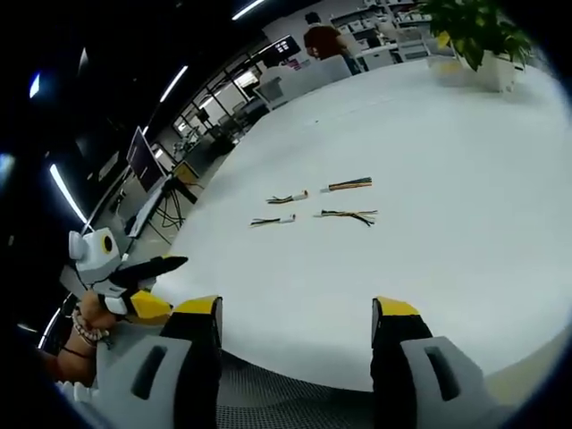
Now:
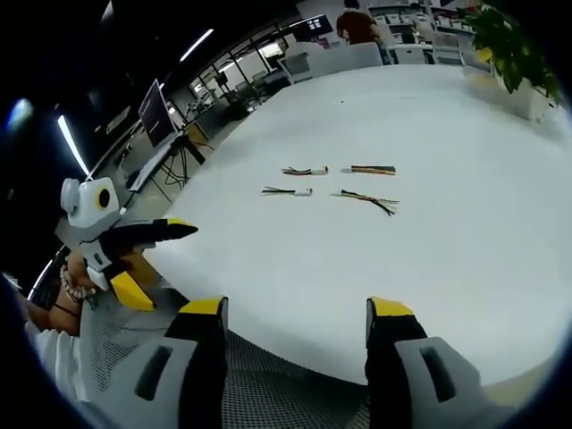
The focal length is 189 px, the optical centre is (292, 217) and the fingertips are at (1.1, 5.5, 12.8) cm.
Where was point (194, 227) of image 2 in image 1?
[185, 257]
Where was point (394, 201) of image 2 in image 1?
[372, 211]
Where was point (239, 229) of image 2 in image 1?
[233, 262]
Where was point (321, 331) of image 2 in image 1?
[325, 343]
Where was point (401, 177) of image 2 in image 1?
[378, 186]
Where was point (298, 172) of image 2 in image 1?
[280, 201]
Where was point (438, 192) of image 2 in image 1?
[416, 192]
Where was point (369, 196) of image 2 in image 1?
[348, 211]
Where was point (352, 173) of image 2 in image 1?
[330, 192]
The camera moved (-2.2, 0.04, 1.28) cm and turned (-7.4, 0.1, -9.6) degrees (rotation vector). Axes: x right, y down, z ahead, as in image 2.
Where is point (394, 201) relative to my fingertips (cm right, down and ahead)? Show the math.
Same point in image 1: (372, 211)
Lens distortion: too large to triangulate
Depth by eye ≈ 20.8 cm
Right of the camera ≈ 12.5 cm
Down from the camera ≈ -1.9 cm
Offset = (right, down, depth) − fingertips = (12.5, -1.9, 20.8) − (1.1, 5.5, 12.8) = (11.4, -7.4, 8.0) cm
Would the fingertips close on that exact spot? no
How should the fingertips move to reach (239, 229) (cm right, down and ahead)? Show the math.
Same point in image 1: (233, 262)
Lens distortion: too large to triangulate
Depth by eye ≈ 30.1 cm
Right of the camera ≈ -8.8 cm
Down from the camera ≈ 2.0 cm
Offset = (right, down, depth) − fingertips = (-8.8, 2.0, 30.1) − (1.1, 5.5, 12.8) = (-9.9, -3.5, 17.3) cm
Would the fingertips close on that exact spot? no
